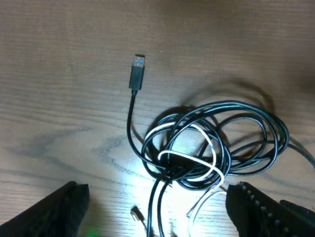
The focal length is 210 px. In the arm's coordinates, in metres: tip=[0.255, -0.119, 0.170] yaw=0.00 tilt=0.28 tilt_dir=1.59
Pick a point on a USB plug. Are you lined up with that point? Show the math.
USB plug: pixel (136, 70)
Where the gripper would land: (159, 120)
Offset right in the image ≈ -0.028 m
Offset up in the image ≈ 0.061 m
Image right, in the arm's axes = (cos(yaw), sin(yaw)) = (cos(0.00), sin(0.00)) = (1.000, 0.000)
Image up, in the arm's axes = (-sin(yaw), cos(yaw)) = (0.000, 1.000)
Move = offset right × image right + offset up × image up = -0.028 × (1.000, 0.000) + 0.061 × (0.000, 1.000) = (-0.028, 0.061) m
Target = tip + move = (0.255, -0.119) + (-0.028, 0.061) = (0.227, -0.058) m
Length of the move = √((-0.028)² + 0.061²) = 0.067 m
Lined up (within 0.02 m)? 0.067 ≥ 0.02, so no
